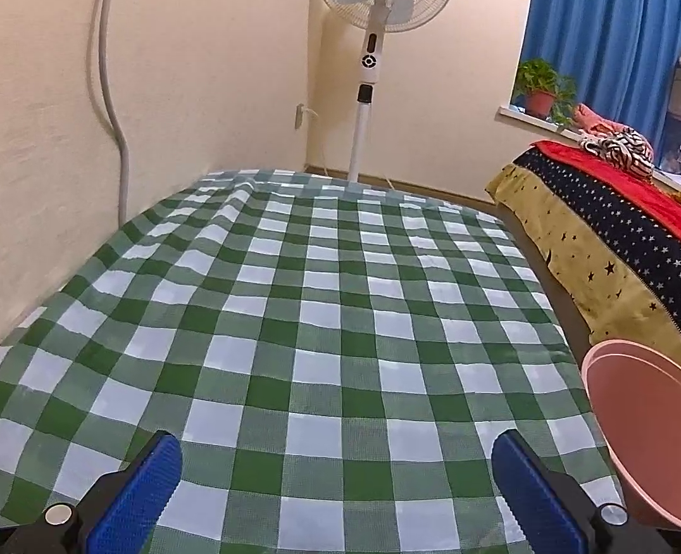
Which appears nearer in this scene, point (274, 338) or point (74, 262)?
point (274, 338)

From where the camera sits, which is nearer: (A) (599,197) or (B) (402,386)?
(B) (402,386)

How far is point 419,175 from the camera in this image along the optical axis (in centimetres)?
159.1

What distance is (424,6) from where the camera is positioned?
1.03 meters

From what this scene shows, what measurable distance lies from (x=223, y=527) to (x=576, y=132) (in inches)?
76.93

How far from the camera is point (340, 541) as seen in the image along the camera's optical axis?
0.520ft

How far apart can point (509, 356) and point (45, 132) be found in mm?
428

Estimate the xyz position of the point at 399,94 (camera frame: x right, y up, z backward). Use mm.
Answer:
(232, 732, -1421)

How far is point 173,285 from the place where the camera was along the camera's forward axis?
0.31m

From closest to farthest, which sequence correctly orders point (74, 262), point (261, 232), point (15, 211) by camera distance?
point (15, 211)
point (74, 262)
point (261, 232)

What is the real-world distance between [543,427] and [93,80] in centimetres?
47.5

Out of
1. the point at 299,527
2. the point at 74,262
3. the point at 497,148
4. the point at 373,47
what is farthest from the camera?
the point at 497,148

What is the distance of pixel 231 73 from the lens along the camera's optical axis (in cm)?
61.1

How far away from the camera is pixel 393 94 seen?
4.675ft

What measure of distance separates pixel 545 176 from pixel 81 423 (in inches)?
41.55

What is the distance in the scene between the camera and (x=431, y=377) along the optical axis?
27.2 centimetres

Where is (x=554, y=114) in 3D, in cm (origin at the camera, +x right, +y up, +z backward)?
(106.1, 84.6, -163.4)

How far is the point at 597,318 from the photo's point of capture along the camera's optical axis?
1.856 ft

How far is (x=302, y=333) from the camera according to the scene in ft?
0.95

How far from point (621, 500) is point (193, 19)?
2.201ft

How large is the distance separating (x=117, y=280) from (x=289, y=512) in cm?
23.9

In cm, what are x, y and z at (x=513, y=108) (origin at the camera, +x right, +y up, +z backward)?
(74.2, 75.1, -146.9)

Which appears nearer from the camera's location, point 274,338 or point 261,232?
point 274,338
